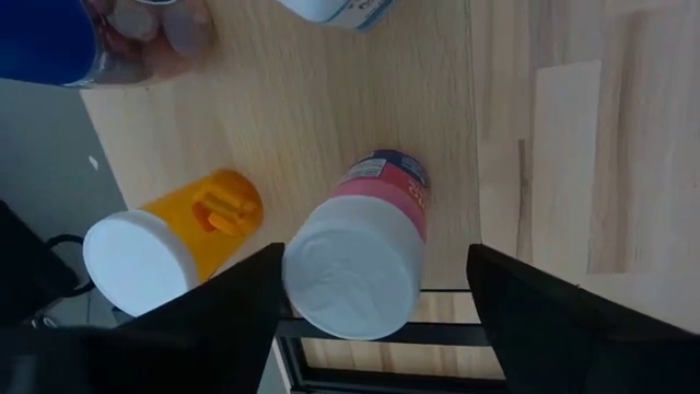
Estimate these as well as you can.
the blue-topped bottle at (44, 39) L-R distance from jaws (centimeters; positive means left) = 9.1
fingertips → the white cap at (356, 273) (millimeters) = 18
